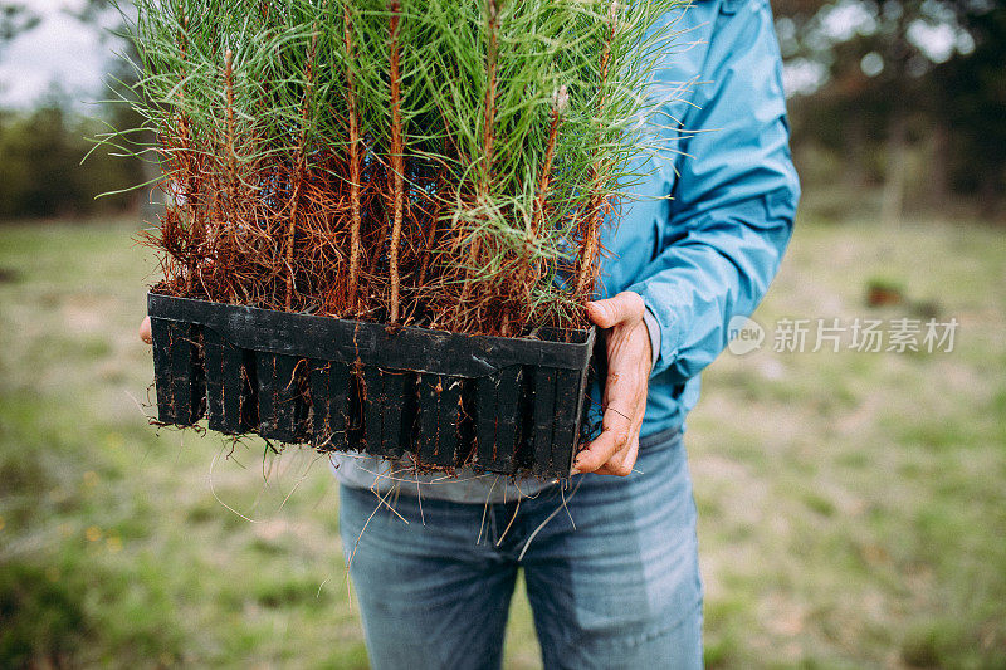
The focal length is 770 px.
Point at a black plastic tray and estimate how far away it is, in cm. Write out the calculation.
Pixel: (374, 387)
Edge pixels: (155, 357), (581, 414)
Span in pixels = sqrt((581 - 155)^2 + (414 - 357)^2) = 430 px
Physical span: about 35.0 cm
Distance from the camera = focal length * physical span / span in pixels = 770 * 35.0 / 430 = 62.7 cm
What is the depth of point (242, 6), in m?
0.596
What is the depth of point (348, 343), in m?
0.608
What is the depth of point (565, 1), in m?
0.537
